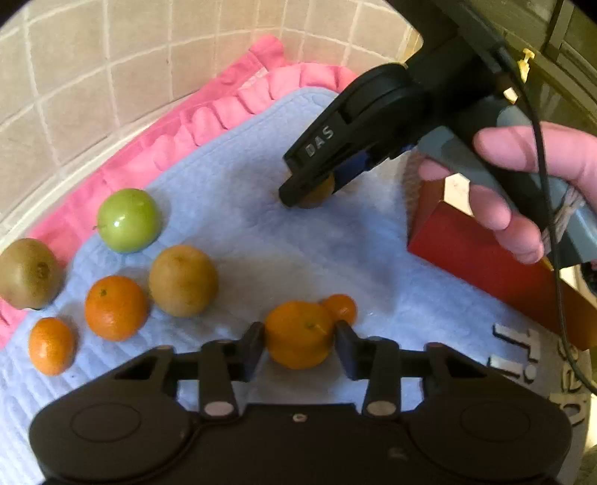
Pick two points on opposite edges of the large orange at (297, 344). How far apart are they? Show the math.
Physical span: about 3.6 cm
Endpoints: (294, 370), (302, 301)
Span in pixels = sqrt((302 - 294)^2 + (370 - 301)^2) = 69 px
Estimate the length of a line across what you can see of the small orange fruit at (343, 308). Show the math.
Physical span: about 2.2 cm
Endpoints: (331, 295), (355, 322)
Span in pixels = sqrt((355 - 331)^2 + (322 - 295)^2) = 36 px
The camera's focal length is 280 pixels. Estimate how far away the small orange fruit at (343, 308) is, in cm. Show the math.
Depth = focal length * physical span / span in pixels = 280 * 2.2 / 36 = 17.1 cm
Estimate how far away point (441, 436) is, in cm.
4.6
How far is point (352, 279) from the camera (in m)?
0.203
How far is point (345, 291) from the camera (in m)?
0.196
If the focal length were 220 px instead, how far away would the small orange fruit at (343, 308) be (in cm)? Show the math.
Depth = focal length * physical span / span in pixels = 220 * 2.2 / 36 = 13.4 cm
